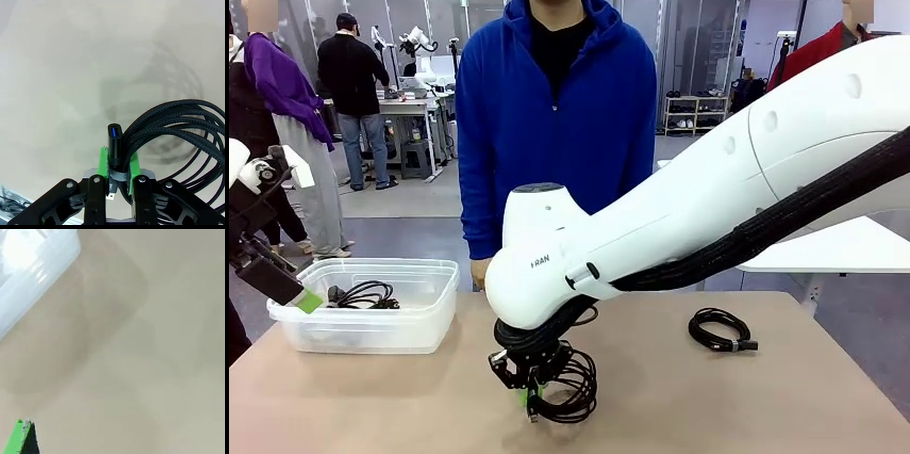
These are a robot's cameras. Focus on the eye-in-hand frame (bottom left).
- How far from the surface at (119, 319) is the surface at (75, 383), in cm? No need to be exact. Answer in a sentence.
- As the crow flies, the surface at (75, 383) to the surface at (119, 319) is 10 cm.
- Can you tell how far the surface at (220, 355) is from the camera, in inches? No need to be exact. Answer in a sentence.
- The surface at (220, 355) lies at roughly 16 in from the camera.
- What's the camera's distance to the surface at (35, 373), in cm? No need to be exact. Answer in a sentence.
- The camera is separated from the surface at (35, 373) by 45 cm.
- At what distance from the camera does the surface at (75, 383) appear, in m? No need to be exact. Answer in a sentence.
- The distance between the lens and the surface at (75, 383) is 0.44 m.
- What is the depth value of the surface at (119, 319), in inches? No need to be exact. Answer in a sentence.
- The distance from the camera to the surface at (119, 319) is 17 in.
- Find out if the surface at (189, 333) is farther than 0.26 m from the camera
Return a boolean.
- true
